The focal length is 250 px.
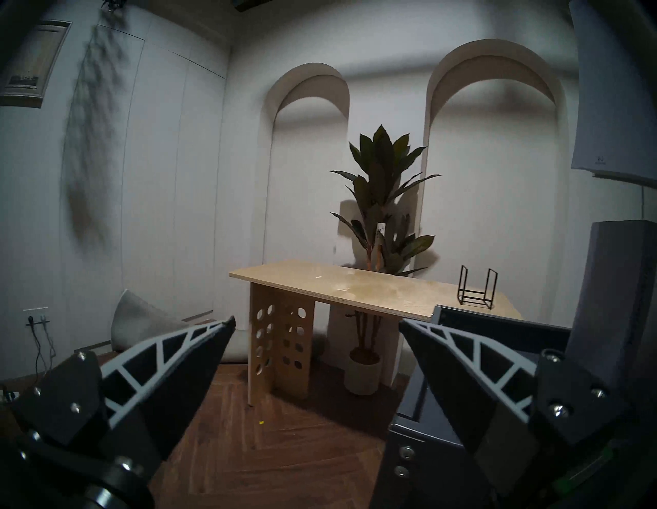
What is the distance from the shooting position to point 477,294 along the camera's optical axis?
1.038 meters

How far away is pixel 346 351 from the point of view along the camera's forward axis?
5.466 ft

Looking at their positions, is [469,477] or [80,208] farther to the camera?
[80,208]

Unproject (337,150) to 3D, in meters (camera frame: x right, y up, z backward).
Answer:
(0.104, 0.765, -1.827)

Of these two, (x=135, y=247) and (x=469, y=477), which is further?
(x=135, y=247)

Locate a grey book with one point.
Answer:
[622, 284]

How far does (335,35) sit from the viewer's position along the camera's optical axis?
5.164 ft

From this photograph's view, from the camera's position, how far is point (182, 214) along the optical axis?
6.295 feet

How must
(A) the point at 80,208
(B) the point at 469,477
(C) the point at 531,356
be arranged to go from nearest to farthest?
(B) the point at 469,477
(C) the point at 531,356
(A) the point at 80,208

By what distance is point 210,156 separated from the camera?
2.065 m

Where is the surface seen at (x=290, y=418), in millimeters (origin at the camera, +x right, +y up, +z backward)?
(-171, -855, -1213)

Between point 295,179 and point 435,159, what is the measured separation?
106.6cm

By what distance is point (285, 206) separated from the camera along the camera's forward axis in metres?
2.093

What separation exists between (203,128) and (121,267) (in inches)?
49.55

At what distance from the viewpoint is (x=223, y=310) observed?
2278 mm

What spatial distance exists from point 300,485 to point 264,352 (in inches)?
25.81

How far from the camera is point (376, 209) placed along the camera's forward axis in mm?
1279

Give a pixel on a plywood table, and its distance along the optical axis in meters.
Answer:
(338, 287), 1.040 meters

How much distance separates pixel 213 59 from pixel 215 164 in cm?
90.5
